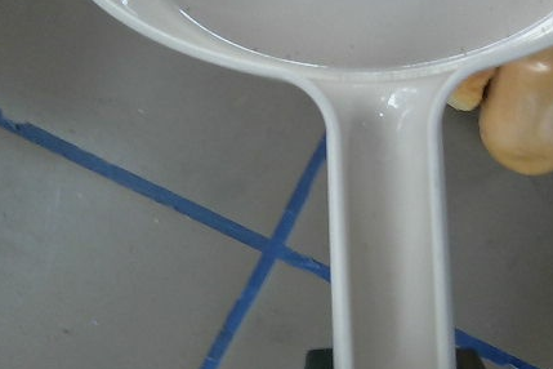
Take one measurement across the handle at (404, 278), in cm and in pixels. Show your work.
Physical size ≈ 2.8 cm
Opposite edges: (333, 281), (446, 277)
Size in pixels = √((446 - 333)² + (281 - 277)²) = 113 px
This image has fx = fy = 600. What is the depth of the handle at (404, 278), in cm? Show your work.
Distance from the camera = focal length × physical size / size in pixels = 600 × 2.8 / 113 = 14.9 cm
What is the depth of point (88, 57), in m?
0.378
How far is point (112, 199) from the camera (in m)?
0.388
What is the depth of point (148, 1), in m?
0.209
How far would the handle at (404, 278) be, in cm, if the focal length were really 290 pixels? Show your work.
Distance from the camera = focal length × physical size / size in pixels = 290 × 2.8 / 113 = 7.2 cm
